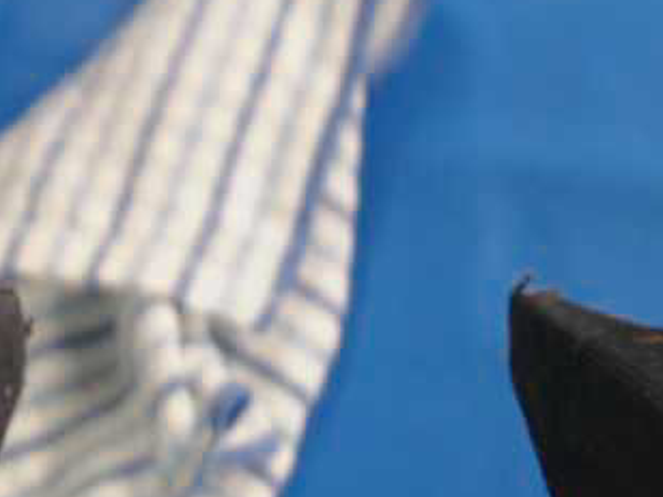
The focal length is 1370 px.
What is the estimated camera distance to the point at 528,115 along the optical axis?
0.463m

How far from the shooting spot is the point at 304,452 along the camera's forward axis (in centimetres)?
41.6

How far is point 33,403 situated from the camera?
0.410 m

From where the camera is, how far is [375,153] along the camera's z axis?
45.6cm

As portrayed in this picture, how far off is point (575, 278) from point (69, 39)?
0.188 m

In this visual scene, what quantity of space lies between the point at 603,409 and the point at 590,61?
1.166 ft

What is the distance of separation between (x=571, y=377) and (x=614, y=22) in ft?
1.171

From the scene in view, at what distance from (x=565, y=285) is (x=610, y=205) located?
0.032 m

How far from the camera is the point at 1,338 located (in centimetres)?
15.3

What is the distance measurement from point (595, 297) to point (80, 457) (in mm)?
168

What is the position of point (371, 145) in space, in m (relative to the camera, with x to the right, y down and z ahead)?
(0.013, -0.034, 0.458)

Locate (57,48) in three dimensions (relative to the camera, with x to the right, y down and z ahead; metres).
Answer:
(-0.094, -0.069, 0.465)

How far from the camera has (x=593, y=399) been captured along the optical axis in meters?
0.134

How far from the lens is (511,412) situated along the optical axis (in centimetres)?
42.3

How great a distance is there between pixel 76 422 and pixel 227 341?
0.052m

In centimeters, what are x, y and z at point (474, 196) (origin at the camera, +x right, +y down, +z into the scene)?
(4.6, -1.7, 45.0)

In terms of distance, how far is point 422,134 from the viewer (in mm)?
459

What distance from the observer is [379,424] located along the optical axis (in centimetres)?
41.9
